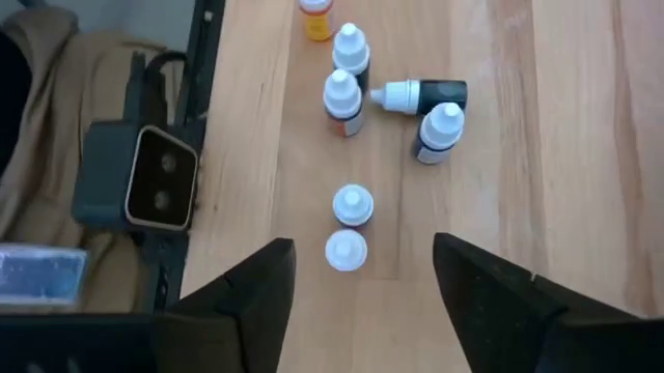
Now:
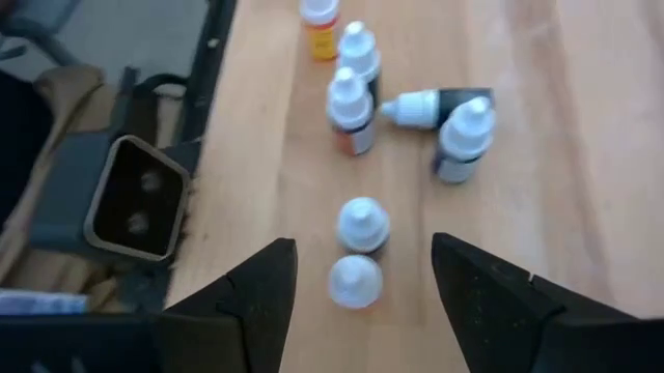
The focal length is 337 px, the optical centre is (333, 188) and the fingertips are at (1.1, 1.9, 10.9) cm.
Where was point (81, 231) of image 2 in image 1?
[123, 212]
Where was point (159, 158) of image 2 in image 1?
[175, 143]
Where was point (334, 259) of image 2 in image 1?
[328, 231]
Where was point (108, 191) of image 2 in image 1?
[136, 175]
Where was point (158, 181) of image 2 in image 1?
[173, 162]
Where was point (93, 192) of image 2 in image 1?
[128, 178]
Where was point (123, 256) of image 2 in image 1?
[151, 228]
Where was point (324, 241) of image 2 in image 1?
[318, 212]
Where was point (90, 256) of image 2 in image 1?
[125, 229]
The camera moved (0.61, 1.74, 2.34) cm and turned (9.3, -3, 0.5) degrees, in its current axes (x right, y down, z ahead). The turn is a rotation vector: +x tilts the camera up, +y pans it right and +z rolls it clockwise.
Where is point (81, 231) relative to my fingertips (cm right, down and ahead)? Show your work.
Same point in image 1: (123, 212)
Lens distortion: small
Without the rotation = (123, 212) rotated by (-9.3, 3, -0.5) degrees = (142, 268)
Parallax in x = 142 - 81 = 61 px
Pixels from centre = 142 - 333 = -191 px
Depth = (focal length · move right - pixels from centre · move ahead) / parallax = (337 · 0.61 - (-191) · 2.34) / 61 = (205.57 - (-446.94)) / 61 = 652.51 / 61 = 10.7 cm
Right of the camera = (x - centre x) · depth / focal length = (81 - 333) · 10.7 / 337 = -8.0 cm
Down from the camera = (y - centre y) · depth / focal length = (231 - 188) · 10.7 / 337 = 1.4 cm
From the fingertips = (right, down, depth) - fingertips = (-8.0, 1.4, 10.7) - (1.1, 1.9, 10.9) = (-9.1, -0.5, -0.2) cm
Between the fingers? no
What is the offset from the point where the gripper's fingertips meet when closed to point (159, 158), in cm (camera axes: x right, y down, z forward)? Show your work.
Same point in image 1: (175, 143)
Lens distortion: small
Without the rotation = (175, 143) rotated by (-9.3, 3, -0.5) degrees = (197, 200)
Parallax in y = 200 - 158 = 42 px
Pixels from centre = 200 - 188 = 12 px
Depth = (focal length · move down - pixels from centre · move ahead) / parallax = (337 · 1.74 - 12 · 2.34) / 42 = (586.38 - 28.08) / 42 = 558.3 / 42 = 13.3 cm
Right of the camera = (x - centre x) · depth / focal length = (159 - 333) · 13.3 / 337 = -6.9 cm
Down from the camera = (y - centre y) · depth / focal length = (158 - 188) · 13.3 / 337 = -1.2 cm
From the fingertips = (right, down, depth) - fingertips = (-6.9, -1.2, 13.3) - (1.1, 1.9, 10.9) = (-8.0, -3.1, 2.4) cm
Between the fingers? no
